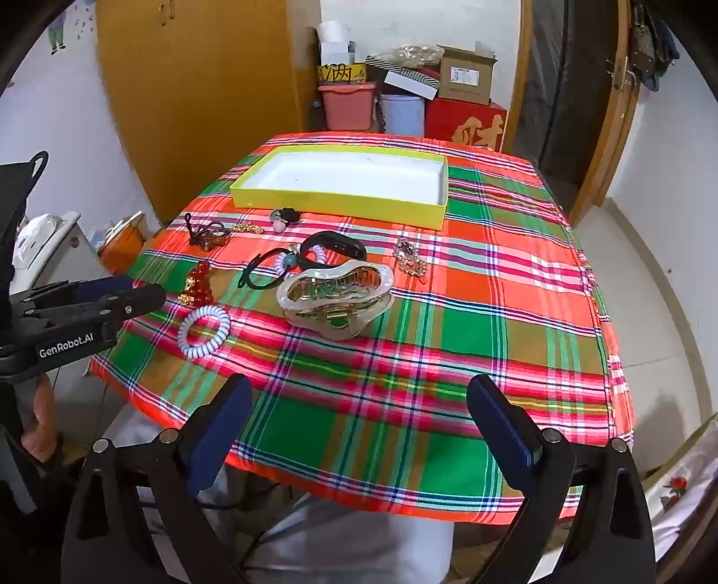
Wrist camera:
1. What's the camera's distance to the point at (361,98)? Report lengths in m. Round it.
0.86 m.
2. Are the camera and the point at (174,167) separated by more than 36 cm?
Yes.
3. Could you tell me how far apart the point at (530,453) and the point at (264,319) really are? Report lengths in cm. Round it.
22 cm.
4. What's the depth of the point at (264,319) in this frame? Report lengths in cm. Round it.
23 cm.
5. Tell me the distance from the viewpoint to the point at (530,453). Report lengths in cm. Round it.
6 cm.
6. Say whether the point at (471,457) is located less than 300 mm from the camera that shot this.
Yes.
